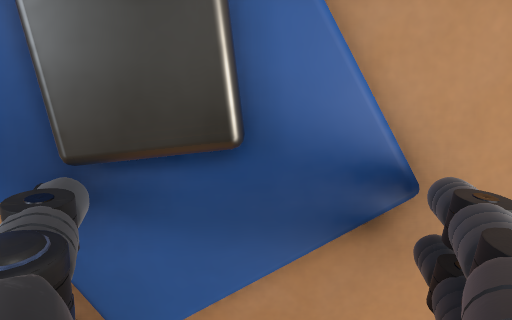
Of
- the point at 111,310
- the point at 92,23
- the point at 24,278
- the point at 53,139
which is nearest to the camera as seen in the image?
the point at 24,278

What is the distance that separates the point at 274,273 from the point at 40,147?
0.147 meters

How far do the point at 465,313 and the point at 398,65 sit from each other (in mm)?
125

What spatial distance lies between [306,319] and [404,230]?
8.4 centimetres

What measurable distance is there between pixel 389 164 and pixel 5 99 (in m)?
0.193

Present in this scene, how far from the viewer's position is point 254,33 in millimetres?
143

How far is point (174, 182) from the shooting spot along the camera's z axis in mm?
163

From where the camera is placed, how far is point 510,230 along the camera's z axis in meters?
0.090

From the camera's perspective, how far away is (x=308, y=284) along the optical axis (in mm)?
194

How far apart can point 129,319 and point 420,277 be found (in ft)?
0.585

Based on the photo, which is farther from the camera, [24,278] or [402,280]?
[402,280]

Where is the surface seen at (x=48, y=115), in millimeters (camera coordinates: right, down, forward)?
(-95, -20, 142)

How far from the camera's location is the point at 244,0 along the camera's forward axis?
0.140 m

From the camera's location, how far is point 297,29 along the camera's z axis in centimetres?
14.3

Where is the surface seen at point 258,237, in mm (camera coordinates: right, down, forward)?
(1, 43, 171)

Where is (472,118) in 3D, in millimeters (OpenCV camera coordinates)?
(115, -22, 166)

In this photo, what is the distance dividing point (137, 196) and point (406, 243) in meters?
0.157

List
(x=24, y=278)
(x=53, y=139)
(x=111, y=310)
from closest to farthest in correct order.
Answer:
(x=24, y=278)
(x=53, y=139)
(x=111, y=310)

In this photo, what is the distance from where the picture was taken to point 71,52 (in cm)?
13.3

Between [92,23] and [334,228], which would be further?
[334,228]

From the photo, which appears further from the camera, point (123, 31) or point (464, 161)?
point (464, 161)

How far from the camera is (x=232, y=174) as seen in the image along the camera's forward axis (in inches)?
6.35

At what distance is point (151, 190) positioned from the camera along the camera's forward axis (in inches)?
6.46
